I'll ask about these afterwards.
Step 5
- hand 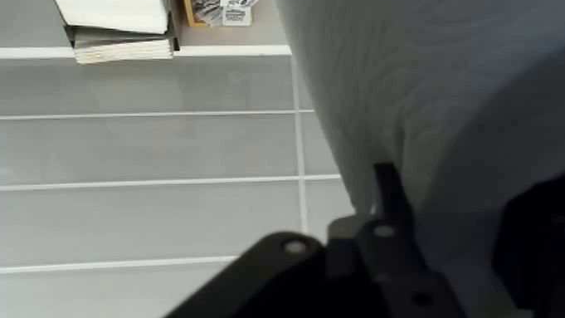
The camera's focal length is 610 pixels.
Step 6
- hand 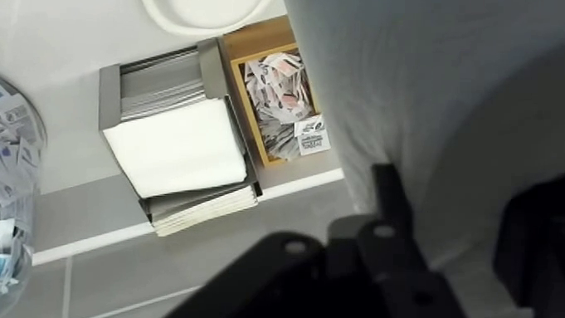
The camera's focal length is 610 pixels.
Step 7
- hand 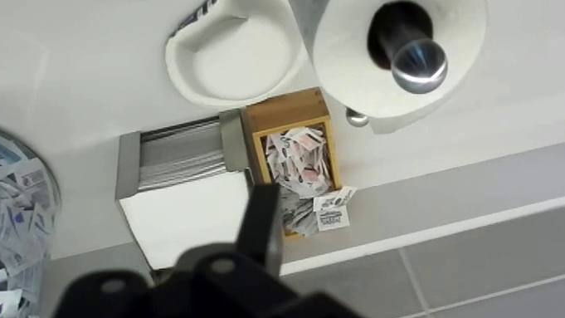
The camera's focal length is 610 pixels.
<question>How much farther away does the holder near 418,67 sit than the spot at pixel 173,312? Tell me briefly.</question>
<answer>Looks like 21.3 centimeters.</answer>
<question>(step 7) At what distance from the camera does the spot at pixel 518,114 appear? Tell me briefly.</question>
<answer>79.3 centimeters, roughly.</answer>
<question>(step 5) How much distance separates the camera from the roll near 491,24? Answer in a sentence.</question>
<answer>That's 12.9 centimeters.</answer>
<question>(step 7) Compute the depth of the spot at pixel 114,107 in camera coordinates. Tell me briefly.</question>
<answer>Approximately 68.8 centimeters.</answer>
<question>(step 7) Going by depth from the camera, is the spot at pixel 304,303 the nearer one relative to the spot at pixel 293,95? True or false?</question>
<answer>True</answer>
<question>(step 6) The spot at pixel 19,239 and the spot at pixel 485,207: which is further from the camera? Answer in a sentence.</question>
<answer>The spot at pixel 19,239, it's more distant.</answer>
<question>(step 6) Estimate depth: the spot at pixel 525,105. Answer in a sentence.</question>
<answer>The spot at pixel 525,105 sits about 12.1 centimeters away.</answer>
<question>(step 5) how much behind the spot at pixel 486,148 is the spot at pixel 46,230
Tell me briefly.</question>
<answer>58.9 centimeters farther.</answer>
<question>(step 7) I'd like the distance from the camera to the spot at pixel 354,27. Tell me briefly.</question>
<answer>Maybe 35.0 centimeters.</answer>
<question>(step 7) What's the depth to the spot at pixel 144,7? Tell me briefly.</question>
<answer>62.2 centimeters.</answer>
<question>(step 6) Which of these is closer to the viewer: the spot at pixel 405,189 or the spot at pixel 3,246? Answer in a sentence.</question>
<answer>The nearer one is the spot at pixel 405,189.</answer>
